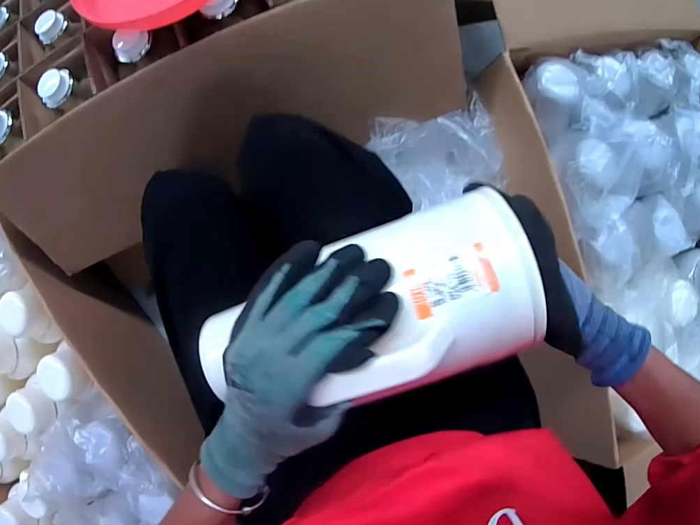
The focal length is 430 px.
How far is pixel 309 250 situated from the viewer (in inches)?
10.69

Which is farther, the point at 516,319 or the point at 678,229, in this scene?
the point at 678,229

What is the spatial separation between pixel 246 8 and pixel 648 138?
0.64 m

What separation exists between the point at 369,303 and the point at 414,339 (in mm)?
34

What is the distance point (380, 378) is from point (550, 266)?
0.13 meters

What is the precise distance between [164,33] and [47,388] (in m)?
0.56

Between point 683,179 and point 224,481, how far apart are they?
776 millimetres

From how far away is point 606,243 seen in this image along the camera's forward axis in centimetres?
54.4

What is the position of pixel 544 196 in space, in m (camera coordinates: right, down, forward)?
(0.281, -0.094, 0.566)

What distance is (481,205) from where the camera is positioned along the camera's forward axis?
0.922 feet

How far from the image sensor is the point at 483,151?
0.58m

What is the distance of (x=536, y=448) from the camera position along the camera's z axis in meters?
0.36

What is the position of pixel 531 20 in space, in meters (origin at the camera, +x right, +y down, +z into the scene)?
(0.313, -0.405, 0.589)

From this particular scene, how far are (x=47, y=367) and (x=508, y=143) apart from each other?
80.1 centimetres

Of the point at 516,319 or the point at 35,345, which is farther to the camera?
the point at 35,345

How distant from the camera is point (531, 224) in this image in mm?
262

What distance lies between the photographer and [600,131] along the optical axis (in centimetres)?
56.6

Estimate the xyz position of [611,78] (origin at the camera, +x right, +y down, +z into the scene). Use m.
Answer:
(0.436, -0.299, 0.558)

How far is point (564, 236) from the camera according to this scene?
54.7 centimetres

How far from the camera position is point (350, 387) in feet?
0.78
